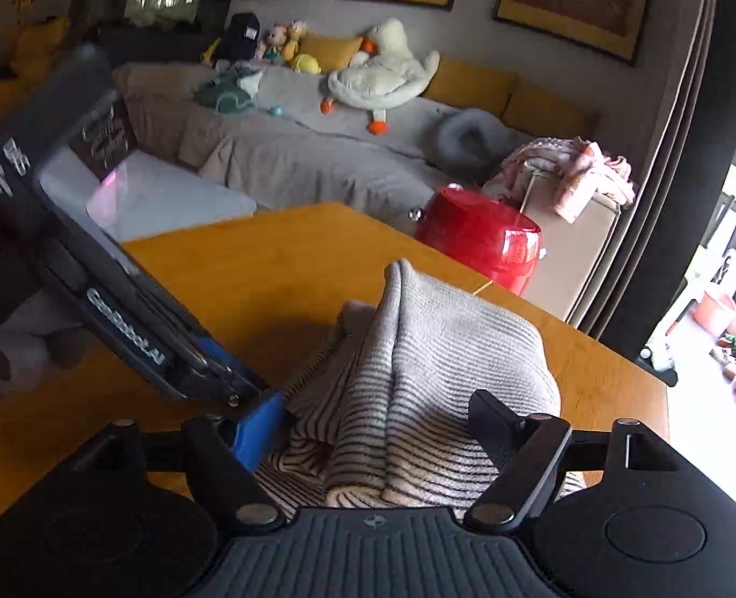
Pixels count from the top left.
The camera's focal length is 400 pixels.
which nearer point 471,37 vs point 363,60 = Point 471,37
point 424,175 depth (from camera) = 4.3 feet
farther from viewpoint point 264,153 vs point 398,16 = Point 398,16
